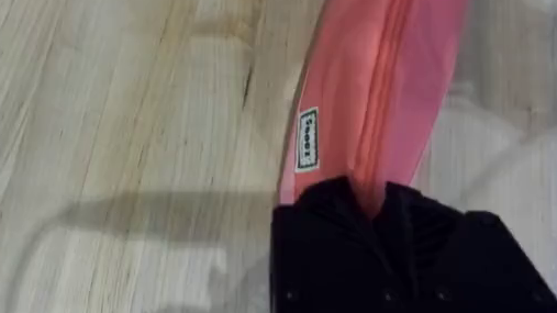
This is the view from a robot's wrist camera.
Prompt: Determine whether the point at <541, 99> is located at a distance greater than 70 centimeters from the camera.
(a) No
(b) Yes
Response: a

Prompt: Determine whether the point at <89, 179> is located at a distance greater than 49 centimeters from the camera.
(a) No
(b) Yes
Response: a

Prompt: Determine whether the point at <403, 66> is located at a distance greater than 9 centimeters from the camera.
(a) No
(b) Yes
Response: b

